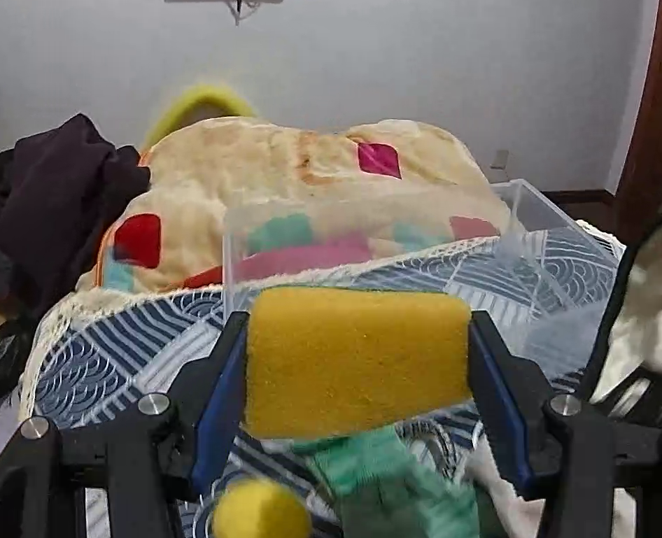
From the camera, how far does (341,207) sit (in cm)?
32.6

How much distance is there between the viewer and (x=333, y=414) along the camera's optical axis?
10.8 centimetres

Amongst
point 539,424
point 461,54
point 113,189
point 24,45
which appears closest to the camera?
point 539,424

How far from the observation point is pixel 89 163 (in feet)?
1.94

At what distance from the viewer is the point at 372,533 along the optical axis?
17.2 cm

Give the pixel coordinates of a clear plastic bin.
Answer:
(530, 208)

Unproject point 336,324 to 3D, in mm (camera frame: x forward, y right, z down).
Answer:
(107, 1, 14)

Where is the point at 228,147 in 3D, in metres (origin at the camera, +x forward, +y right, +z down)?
(0.750, -0.190, -0.217)

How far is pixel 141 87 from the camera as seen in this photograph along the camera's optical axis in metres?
1.32

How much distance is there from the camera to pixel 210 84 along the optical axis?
1.38 meters

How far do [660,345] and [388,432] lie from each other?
0.434ft

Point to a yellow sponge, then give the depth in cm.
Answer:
(358,366), 10.6 cm

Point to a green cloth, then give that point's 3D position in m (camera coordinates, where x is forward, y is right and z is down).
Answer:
(411, 516), at (0.176, 0.035, 0.118)

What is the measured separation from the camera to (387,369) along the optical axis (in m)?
0.11

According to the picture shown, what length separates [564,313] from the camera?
216 mm

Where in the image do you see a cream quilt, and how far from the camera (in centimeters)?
[306, 173], 73.5 centimeters

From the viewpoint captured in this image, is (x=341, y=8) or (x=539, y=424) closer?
(x=539, y=424)

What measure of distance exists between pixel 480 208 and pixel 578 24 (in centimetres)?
189.3

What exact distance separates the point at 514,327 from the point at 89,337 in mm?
302

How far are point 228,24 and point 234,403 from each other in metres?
1.50

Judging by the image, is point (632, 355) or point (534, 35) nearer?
point (632, 355)

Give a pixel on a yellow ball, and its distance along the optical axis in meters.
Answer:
[262, 527], 0.170 meters

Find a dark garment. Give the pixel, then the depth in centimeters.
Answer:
(61, 187), 55.7 centimeters
